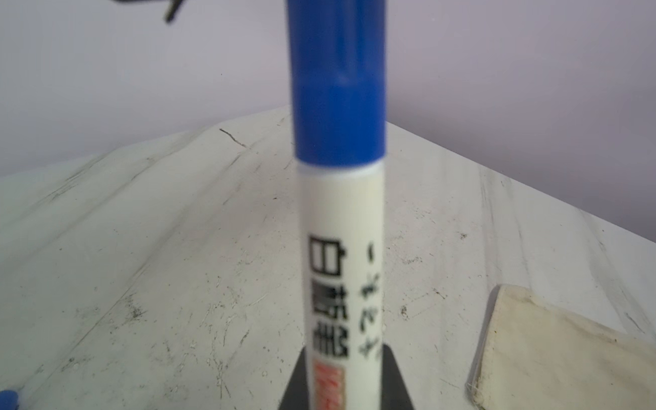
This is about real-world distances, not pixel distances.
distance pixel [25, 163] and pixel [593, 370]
around 0.593 metres
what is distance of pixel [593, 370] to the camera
around 0.264 metres
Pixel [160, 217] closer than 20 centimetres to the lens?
nope
